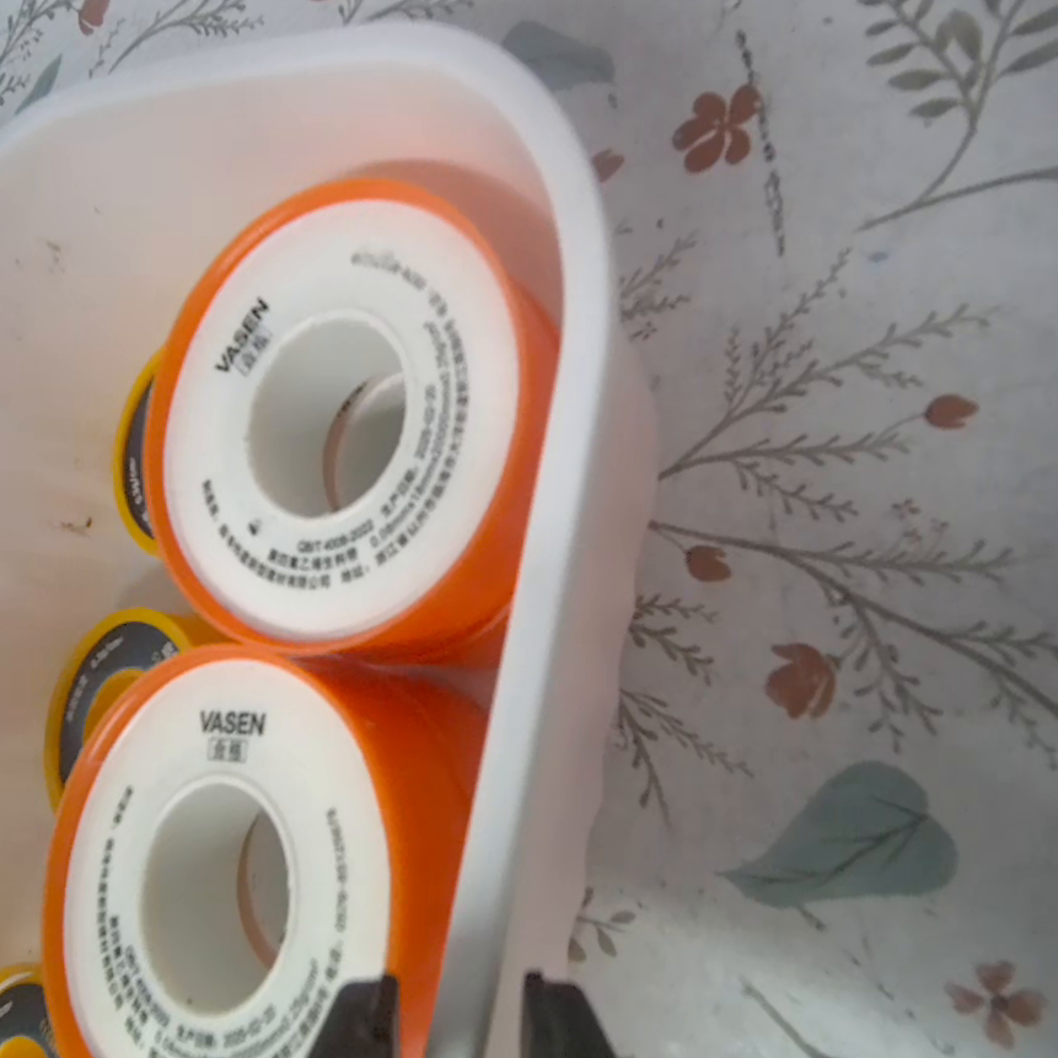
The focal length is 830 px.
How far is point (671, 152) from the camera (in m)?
0.166
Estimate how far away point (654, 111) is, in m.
0.170
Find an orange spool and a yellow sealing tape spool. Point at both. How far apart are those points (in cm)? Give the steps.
Orange spool: pixel (356, 368), depth ≈ 14.1 cm
Yellow sealing tape spool: pixel (135, 638), depth ≈ 18.8 cm
Difference in the image plane ≈ 7.3 cm
Depth difference = 18.8 - 14.1 = 4.7 cm
Total distance = √(difference in the image plane² + depth difference²) = √(7.3² + 4.7²) = 8.7 cm
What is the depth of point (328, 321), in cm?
13.4
